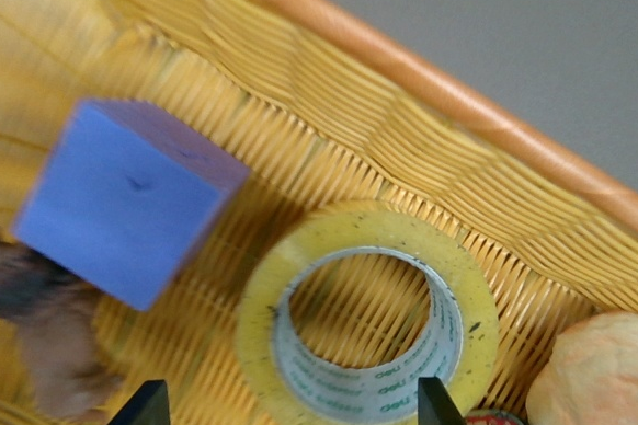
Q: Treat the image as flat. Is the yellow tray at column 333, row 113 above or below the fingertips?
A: Above
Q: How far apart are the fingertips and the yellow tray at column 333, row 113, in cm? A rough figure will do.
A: 12 cm
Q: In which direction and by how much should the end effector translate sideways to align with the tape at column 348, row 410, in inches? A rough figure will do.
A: Right by 1 in
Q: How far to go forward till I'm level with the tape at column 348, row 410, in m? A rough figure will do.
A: 0.03 m
